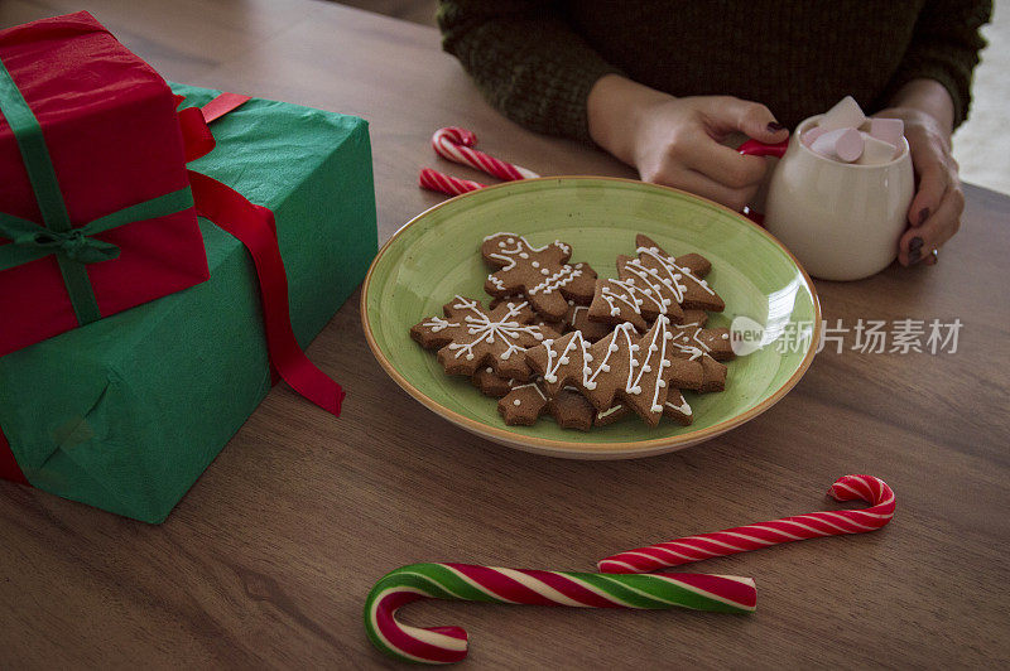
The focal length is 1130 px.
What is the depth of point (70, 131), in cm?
51.4
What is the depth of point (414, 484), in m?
0.614
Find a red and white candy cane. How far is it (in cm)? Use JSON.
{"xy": [766, 531], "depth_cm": 58.5}
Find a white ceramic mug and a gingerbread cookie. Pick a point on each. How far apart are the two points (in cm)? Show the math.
White ceramic mug: at (836, 207), depth: about 71.5 cm
Gingerbread cookie: at (617, 367), depth: about 62.6 cm
Difference across the image: about 17.7 cm
Depth difference = 71.5 - 62.6 = 8.9 cm
Distance = sqrt(difference across the image^2 + depth difference^2) = sqrt(17.7^2 + 8.9^2) = 19.8 cm
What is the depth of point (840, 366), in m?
0.693
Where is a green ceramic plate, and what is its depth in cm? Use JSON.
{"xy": [592, 241], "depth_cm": 75.6}
